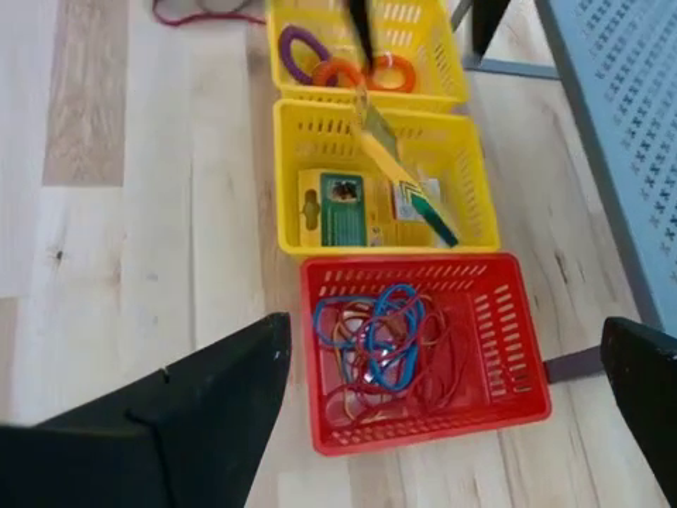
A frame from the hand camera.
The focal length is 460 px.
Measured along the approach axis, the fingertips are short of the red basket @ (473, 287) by 22.8 centimetres.
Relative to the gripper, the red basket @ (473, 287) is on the right.
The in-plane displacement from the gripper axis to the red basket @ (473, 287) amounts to 4.1 centimetres right and 9.2 centimetres down.
